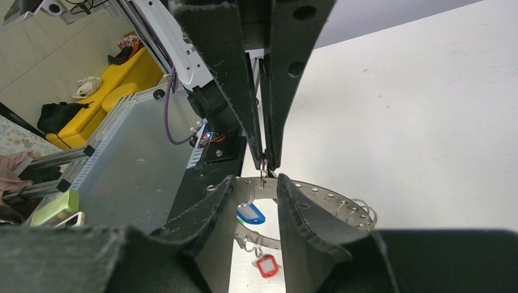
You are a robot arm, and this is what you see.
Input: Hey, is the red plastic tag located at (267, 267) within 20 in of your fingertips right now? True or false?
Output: true
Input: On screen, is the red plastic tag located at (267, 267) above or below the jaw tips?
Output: below
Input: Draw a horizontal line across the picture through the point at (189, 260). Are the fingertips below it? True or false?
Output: false
